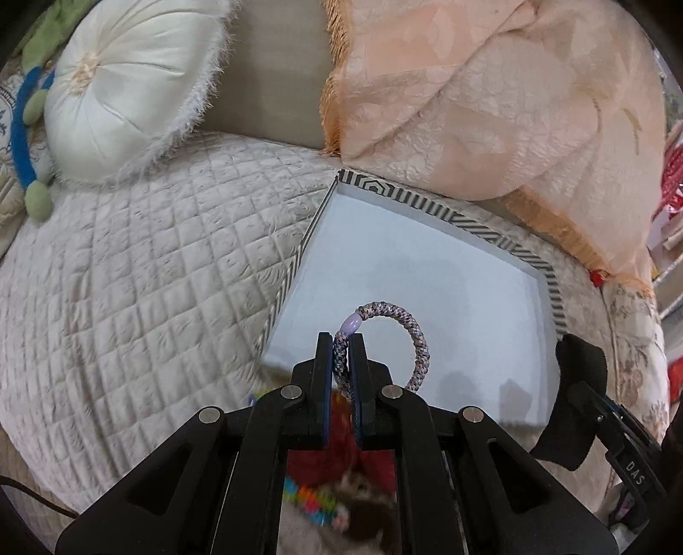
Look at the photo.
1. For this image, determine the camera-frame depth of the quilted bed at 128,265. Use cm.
~21.4 cm
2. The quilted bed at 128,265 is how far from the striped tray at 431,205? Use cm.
~35.0 cm
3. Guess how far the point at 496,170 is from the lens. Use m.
~0.294 m
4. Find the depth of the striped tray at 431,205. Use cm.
~29.1 cm
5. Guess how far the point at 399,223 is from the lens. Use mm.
~302 mm
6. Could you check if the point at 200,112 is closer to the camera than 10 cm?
Nope
